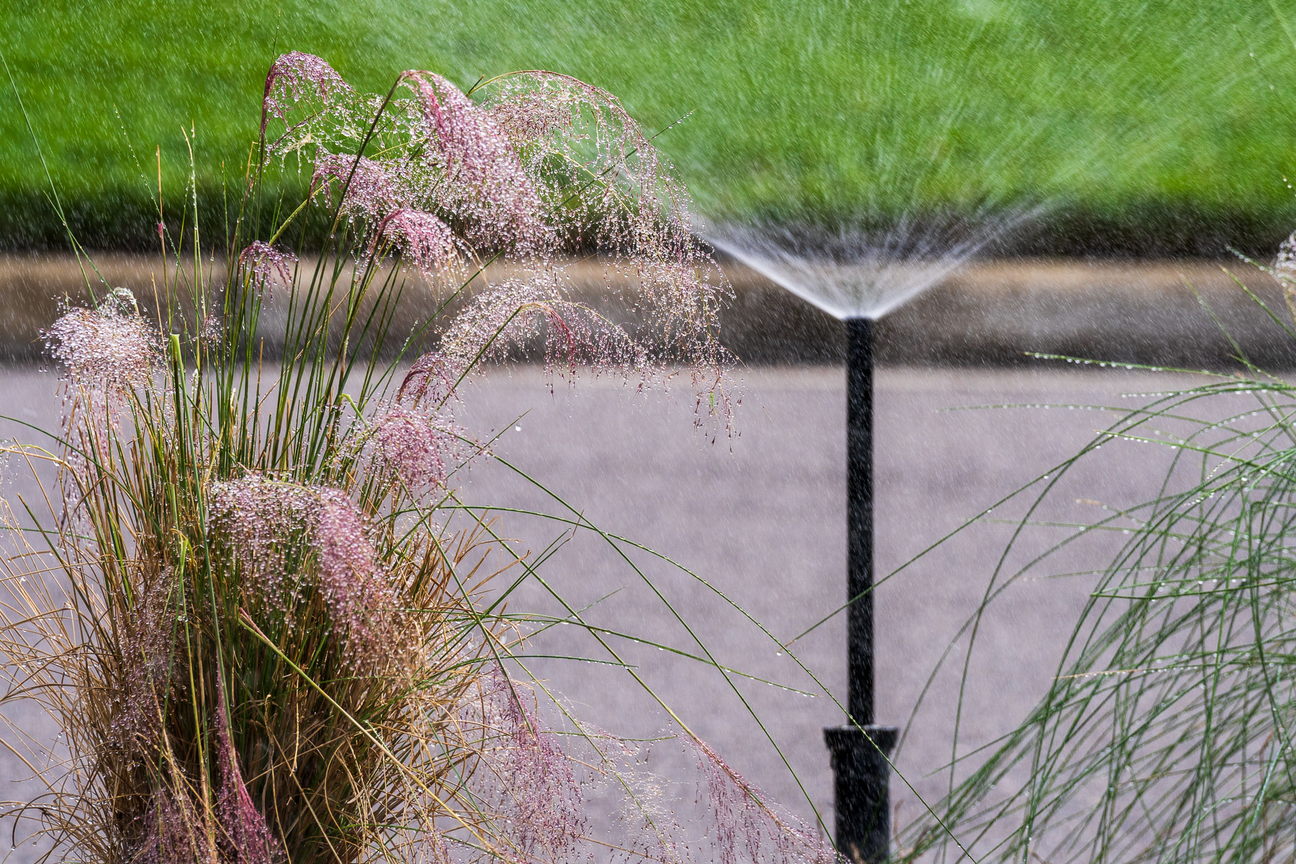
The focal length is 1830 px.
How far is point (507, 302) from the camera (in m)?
1.36
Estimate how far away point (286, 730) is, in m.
1.31
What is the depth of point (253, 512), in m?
1.21
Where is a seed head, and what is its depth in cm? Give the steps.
Location: (298, 534)
Edge pixels: (218, 482), (394, 626)
Size in pixels = sqrt((394 - 218)^2 + (626 - 482)^2) = 227 px
Physical size ≈ 15.0 cm
Depth = focal length * physical size / size in pixels = 1830 * 15.0 / 227 = 120.9 cm
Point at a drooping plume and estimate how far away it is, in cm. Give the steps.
Location: (479, 166)
Edge pixels: (423, 71), (529, 250)
Size in pixels = sqrt((529 - 423)^2 + (250 - 71)^2) = 208 px
Physical size ≈ 14.0 cm
Depth = focal length * physical size / size in pixels = 1830 * 14.0 / 208 = 123.2 cm
